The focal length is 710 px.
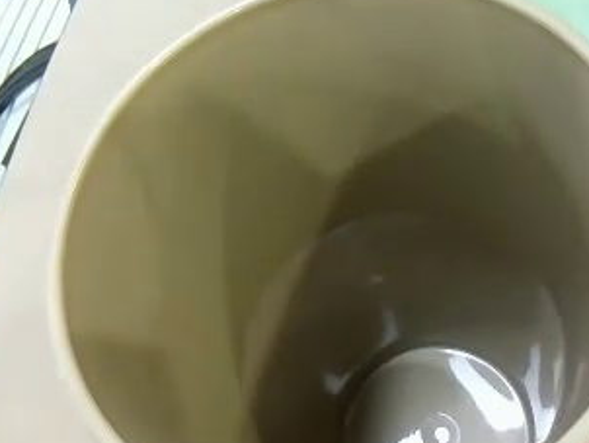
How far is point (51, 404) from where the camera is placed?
307 millimetres

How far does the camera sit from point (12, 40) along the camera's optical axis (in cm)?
71.9

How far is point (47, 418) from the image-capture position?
0.305m

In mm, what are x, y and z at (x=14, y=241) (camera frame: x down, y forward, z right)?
(12, 363, -152)

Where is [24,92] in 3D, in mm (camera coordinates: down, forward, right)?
(-123, 661, -271)

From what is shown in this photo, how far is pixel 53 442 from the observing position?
0.979ft

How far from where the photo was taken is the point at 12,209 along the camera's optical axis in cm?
37.6

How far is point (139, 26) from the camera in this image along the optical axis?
0.404m

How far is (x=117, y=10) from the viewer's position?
421mm

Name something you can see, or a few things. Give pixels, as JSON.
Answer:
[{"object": "tall brown handleless cup", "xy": [361, 258]}]

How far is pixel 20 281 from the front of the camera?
348 mm
